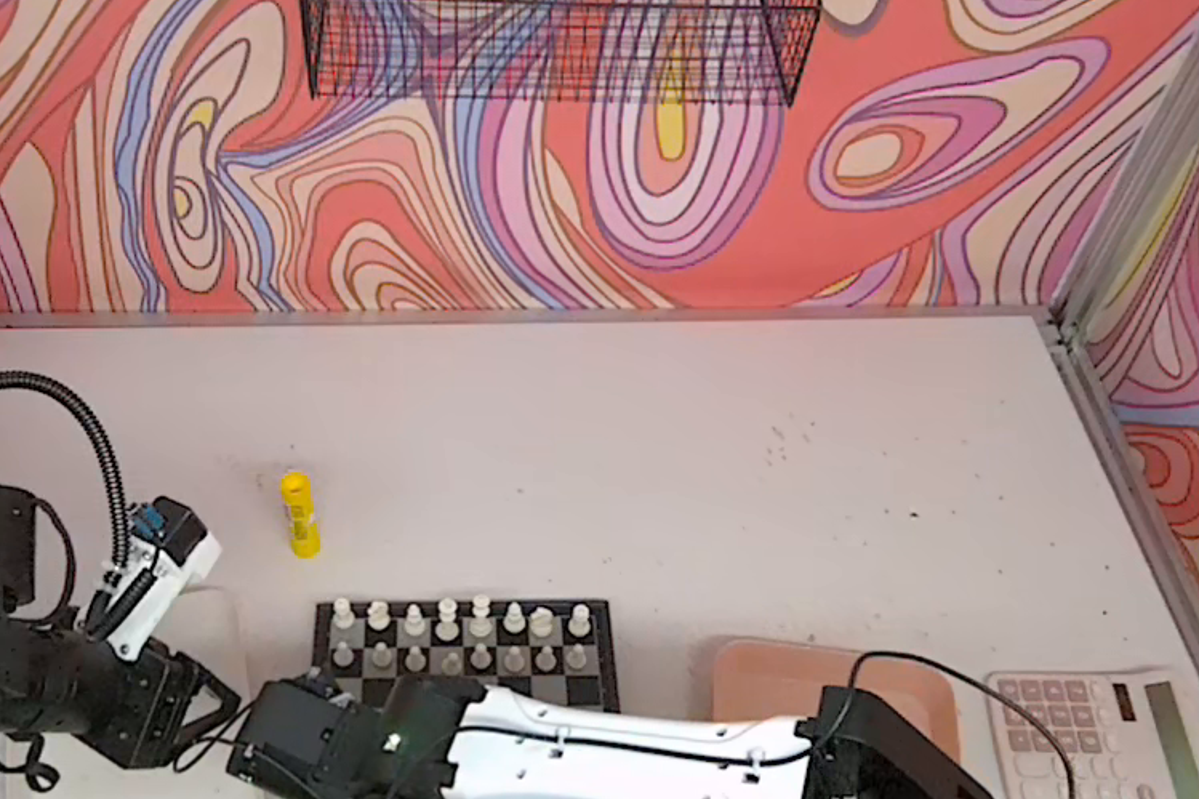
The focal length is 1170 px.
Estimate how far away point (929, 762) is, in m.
0.530
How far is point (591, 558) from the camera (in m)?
1.050
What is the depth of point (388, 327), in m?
1.275
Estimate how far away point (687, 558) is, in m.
1.048
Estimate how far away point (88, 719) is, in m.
0.658
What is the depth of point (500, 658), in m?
0.960
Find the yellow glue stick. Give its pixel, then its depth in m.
(296, 487), 0.989 m
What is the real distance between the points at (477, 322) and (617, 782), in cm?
78.0
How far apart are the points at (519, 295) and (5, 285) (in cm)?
54.5
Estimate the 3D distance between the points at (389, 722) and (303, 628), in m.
0.384
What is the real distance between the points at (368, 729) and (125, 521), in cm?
18.4
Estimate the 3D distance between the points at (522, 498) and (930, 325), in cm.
51.4
